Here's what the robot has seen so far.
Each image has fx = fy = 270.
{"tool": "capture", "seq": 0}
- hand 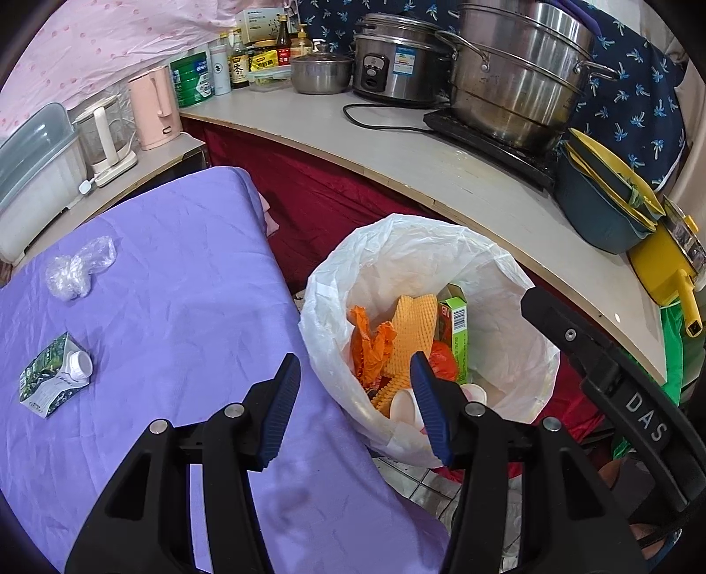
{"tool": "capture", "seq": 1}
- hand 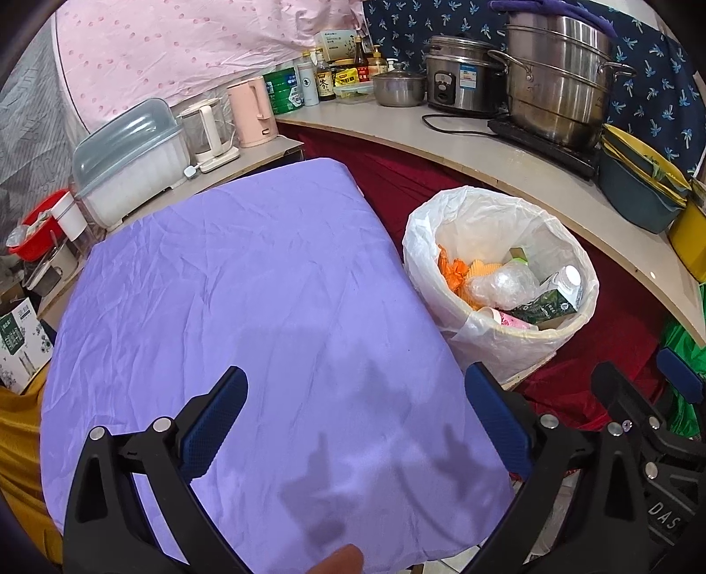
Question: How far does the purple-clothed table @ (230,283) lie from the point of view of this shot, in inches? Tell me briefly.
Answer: About 13.3 inches.

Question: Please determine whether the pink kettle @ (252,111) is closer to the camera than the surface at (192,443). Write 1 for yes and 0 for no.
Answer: 0

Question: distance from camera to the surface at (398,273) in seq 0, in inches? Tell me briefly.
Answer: Looks like 14.1 inches.

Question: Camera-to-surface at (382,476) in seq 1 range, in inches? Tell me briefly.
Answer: It's 7.2 inches away.

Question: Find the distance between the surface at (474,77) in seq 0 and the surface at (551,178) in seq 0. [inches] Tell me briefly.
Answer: Estimated: 8.9 inches.

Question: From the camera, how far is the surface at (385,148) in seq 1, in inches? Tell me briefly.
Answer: 24.0 inches.

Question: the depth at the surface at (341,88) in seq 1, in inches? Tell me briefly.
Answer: Looks like 31.8 inches.

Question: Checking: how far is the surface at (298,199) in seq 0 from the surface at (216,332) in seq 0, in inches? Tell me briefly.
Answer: 18.9 inches

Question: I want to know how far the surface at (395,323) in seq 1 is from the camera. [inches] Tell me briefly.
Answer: 11.1 inches from the camera.

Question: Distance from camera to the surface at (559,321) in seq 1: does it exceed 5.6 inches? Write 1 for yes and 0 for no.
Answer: 1

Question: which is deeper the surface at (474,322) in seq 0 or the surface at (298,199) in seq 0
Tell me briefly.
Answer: The surface at (298,199) in seq 0, I'd say.

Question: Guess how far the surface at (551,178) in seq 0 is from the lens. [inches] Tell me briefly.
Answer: Somewhere near 14.2 inches.

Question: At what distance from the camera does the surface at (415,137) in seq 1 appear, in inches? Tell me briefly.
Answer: Roughly 21.0 inches from the viewpoint.

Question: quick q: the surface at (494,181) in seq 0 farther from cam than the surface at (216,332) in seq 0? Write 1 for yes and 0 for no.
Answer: 1

